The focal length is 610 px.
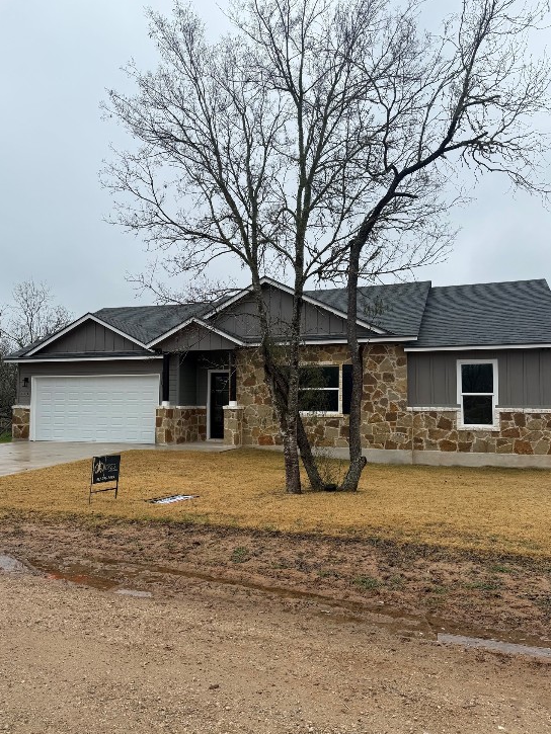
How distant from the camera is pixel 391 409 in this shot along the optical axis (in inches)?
653

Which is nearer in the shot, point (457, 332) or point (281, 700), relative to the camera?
point (281, 700)

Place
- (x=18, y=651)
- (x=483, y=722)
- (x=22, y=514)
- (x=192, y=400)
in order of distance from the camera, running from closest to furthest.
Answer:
(x=483, y=722), (x=18, y=651), (x=22, y=514), (x=192, y=400)

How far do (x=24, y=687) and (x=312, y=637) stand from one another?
1978 mm

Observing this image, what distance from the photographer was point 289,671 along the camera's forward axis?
3.81 m

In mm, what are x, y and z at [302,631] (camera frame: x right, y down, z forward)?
(204, 2009, 4593)

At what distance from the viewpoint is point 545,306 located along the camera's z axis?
664 inches

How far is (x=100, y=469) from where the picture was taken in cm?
994

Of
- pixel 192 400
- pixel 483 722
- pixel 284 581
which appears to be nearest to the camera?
pixel 483 722

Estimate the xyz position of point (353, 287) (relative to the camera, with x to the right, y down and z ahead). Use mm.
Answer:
(1405, -1431, 10834)

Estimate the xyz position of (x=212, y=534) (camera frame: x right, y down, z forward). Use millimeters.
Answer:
(-796, 2103, 7607)

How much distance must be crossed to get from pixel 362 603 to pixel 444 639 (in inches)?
36.7

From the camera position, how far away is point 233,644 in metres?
4.28

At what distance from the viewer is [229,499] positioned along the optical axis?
994 cm

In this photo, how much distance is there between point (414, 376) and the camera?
652 inches

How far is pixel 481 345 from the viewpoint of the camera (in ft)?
51.2

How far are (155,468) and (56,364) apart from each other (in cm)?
856

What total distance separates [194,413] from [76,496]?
991cm

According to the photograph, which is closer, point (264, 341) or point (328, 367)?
point (264, 341)

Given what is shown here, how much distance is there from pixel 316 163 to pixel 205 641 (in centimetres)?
859

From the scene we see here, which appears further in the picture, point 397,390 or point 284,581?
point 397,390

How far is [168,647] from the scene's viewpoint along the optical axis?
4.21 metres

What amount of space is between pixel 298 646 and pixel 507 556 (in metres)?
3.18
